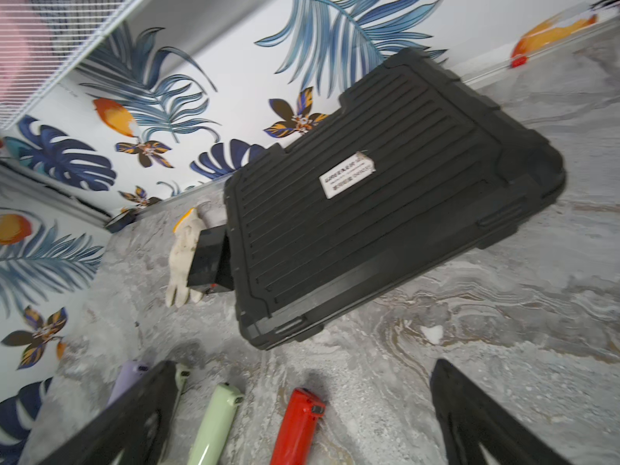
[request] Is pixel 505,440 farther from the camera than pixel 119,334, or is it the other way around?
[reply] Pixel 119,334.
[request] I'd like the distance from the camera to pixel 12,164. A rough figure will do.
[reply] Around 24 in.
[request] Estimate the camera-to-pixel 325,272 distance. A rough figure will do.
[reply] Around 11 in.
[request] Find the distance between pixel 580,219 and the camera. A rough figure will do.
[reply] Around 10 in.
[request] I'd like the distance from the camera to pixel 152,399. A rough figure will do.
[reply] Around 3 in.
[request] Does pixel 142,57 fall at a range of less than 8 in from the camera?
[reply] No.
